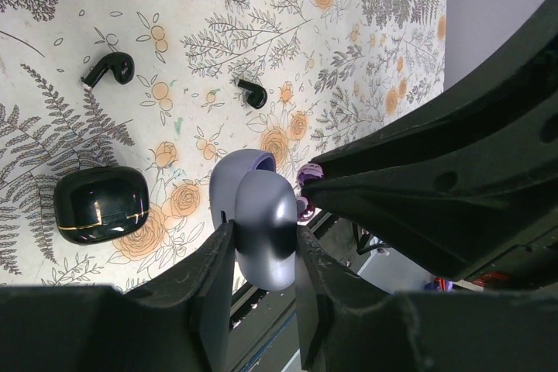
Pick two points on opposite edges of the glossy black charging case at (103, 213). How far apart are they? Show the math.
True size: about 4.2 cm
Edge pixels: (96, 168), (107, 239)
Size in the image = sqrt((107 - 96)^2 + (239 - 168)^2) = 72 px
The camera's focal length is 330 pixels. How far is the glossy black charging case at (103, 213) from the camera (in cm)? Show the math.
Depth = focal length * true size / size in the image = 330 * 4.2 / 72 = 19.2 cm
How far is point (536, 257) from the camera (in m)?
0.107
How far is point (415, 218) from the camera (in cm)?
13.7
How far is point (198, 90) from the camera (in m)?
0.249
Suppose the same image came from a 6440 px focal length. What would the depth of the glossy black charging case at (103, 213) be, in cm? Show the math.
Depth = focal length * true size / size in the image = 6440 * 4.2 / 72 = 375.7 cm
